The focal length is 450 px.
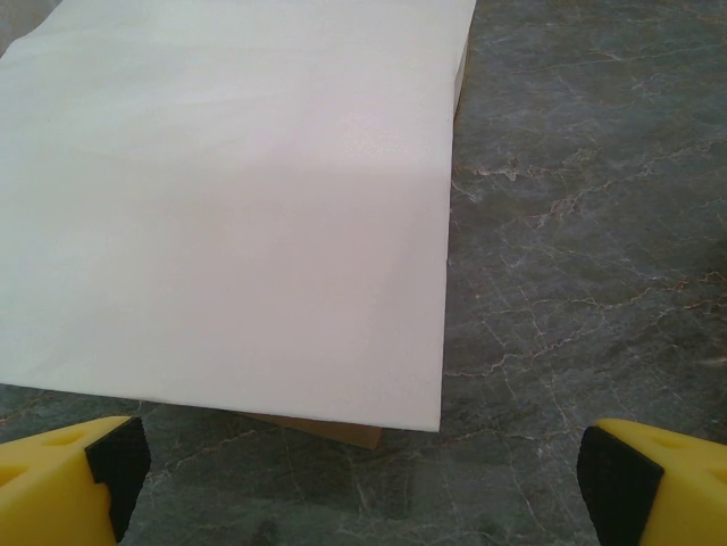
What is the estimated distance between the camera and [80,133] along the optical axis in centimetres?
16.3

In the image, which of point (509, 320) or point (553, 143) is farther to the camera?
point (553, 143)

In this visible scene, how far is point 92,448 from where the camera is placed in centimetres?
7.7

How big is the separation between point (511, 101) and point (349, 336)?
0.214m

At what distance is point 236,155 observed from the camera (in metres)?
0.152

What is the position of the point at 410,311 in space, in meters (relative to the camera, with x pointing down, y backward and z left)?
(0.009, -0.109, -0.013)

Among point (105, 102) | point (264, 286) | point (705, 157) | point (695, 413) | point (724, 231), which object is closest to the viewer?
point (264, 286)

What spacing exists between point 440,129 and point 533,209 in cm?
8.1

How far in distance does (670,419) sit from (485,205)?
11.3cm

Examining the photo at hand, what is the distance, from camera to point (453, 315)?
0.179m

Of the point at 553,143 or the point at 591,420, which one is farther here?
the point at 553,143

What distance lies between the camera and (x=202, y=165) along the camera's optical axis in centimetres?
14.9

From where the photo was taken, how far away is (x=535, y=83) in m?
0.271

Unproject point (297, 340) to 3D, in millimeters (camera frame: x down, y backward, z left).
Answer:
(16, -107, 15)

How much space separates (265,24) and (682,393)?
0.754 ft

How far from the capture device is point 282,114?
16.5cm

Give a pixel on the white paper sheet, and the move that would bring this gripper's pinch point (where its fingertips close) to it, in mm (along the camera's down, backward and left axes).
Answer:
[228,193], offset (-60, -47, 42)

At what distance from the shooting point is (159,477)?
0.487 ft
